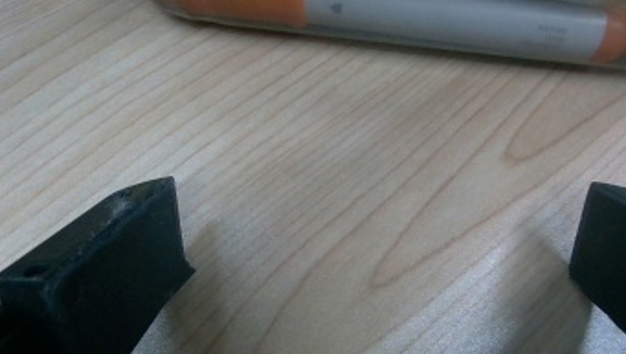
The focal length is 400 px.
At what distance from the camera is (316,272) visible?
97 millimetres

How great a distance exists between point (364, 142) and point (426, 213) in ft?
0.087

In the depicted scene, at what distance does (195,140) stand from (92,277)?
58 millimetres

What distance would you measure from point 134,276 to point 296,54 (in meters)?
0.083

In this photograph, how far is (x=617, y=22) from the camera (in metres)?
0.104

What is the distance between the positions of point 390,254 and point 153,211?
0.180 feet

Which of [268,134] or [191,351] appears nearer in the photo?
[191,351]

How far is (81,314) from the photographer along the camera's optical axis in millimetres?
60

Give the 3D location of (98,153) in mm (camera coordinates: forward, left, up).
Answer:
(114, 59, 7)

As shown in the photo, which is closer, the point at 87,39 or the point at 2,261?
the point at 2,261

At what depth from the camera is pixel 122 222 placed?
6.9 centimetres

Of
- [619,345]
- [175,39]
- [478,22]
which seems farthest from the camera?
[175,39]

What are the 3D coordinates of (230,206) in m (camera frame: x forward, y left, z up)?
(0.105, 0.021, -0.008)

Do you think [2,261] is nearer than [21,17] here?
Yes

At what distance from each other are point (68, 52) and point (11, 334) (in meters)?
0.103

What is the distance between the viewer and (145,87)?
4.84 inches

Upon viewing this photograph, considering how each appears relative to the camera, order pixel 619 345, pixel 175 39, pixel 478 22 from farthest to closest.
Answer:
pixel 175 39 > pixel 478 22 > pixel 619 345

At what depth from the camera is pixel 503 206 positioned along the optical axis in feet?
0.334

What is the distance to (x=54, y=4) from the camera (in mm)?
140

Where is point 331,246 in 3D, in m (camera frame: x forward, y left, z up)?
(0.099, -0.005, -0.017)

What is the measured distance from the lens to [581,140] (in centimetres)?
10.9

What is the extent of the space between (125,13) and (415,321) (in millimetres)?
131

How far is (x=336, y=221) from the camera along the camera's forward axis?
0.102 meters
